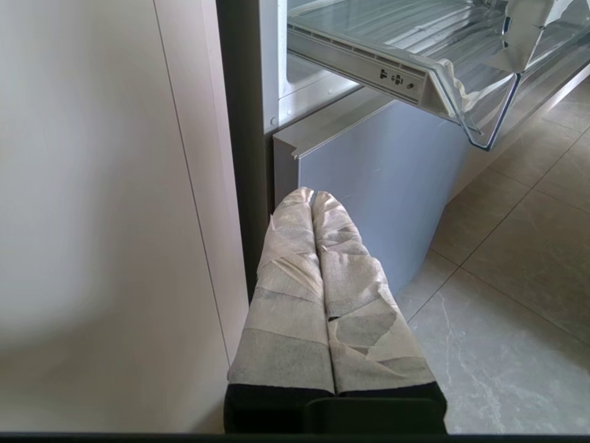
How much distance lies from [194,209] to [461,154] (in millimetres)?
714

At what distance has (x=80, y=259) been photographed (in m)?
0.424

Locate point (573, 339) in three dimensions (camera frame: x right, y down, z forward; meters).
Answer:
(0.830, 0.353, 1.232)

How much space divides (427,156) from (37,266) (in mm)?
692

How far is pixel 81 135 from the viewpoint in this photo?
14.00 inches

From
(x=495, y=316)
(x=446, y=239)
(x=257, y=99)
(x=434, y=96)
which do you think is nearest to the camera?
(x=434, y=96)

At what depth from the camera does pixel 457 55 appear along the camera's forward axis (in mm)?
701

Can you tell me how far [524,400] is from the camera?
1093 millimetres

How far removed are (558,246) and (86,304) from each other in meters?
1.586

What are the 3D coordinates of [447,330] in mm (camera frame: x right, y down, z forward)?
(462, 332, 1236)

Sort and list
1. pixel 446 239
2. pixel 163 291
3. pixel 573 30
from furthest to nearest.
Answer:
pixel 446 239 → pixel 573 30 → pixel 163 291

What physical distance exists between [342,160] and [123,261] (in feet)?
1.035

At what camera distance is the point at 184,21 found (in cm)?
37.1

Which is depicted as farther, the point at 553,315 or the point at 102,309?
the point at 553,315

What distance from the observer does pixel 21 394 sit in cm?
45.8

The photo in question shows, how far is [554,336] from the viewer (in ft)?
4.059

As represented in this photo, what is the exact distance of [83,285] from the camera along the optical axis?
444 millimetres

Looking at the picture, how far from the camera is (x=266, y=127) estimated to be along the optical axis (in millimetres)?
509

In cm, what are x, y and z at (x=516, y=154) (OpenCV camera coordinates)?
(100.7, -30.4, 187.7)

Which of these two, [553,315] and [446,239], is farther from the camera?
[446,239]

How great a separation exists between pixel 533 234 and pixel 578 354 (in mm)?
484

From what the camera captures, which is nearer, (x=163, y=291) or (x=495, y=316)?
(x=163, y=291)

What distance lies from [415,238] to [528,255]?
0.652 metres
